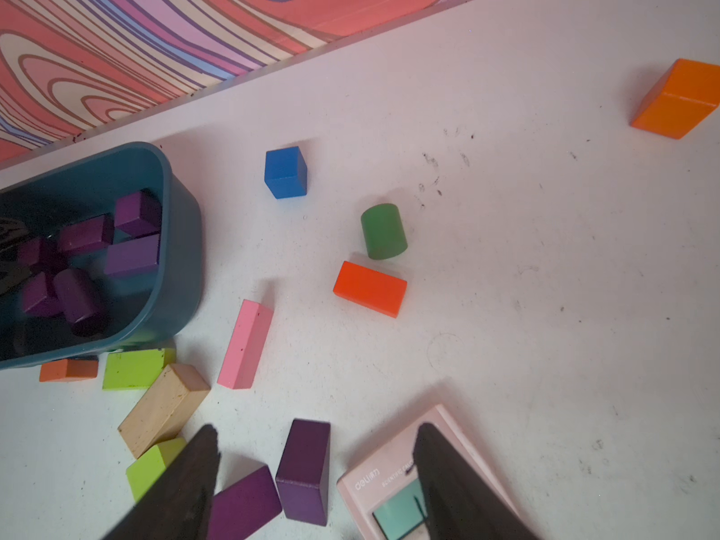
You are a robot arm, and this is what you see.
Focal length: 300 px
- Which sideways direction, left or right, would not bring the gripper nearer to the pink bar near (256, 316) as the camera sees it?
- right
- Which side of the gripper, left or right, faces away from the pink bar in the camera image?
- right
